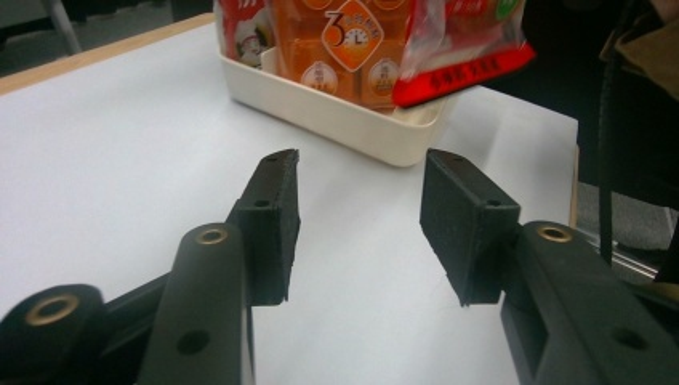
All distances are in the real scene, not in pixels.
- distance between the spot at pixel (x=490, y=356) and the spot at pixel (x=146, y=153): 299 millimeters
- the spot at pixel (x=146, y=153) observed depth: 295 millimeters
- the spot at pixel (x=644, y=353) z distance from camera: 47 millimeters
- closer: the spot at pixel (x=397, y=145) or the spot at pixel (x=490, y=356): the spot at pixel (x=490, y=356)
- farther of the spot at pixel (x=292, y=223) and the spot at pixel (x=442, y=132): the spot at pixel (x=442, y=132)
- the spot at pixel (x=124, y=81) camera depth: 371 millimeters
